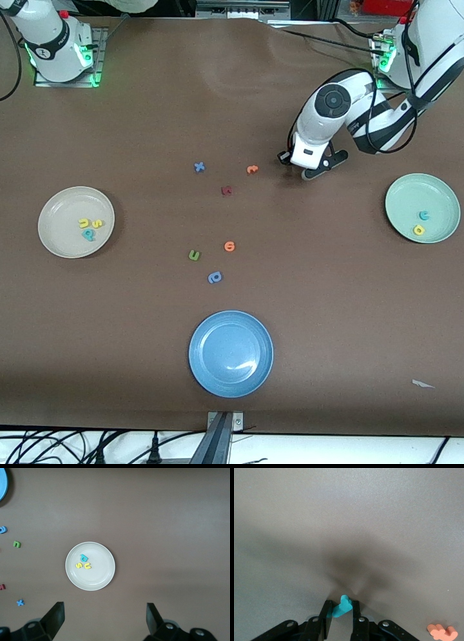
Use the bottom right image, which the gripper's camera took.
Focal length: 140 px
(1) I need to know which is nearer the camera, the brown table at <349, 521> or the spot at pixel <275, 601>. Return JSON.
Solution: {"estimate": "brown table at <349, 521>"}
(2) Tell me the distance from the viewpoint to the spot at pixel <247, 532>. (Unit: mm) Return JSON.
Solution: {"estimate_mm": 133}
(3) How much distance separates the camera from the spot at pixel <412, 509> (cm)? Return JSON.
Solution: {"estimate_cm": 12.3}
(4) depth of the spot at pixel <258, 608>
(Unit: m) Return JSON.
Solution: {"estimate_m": 0.158}
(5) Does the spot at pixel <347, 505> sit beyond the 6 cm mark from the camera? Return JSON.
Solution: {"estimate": true}
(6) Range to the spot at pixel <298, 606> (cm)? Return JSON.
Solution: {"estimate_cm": 15.6}
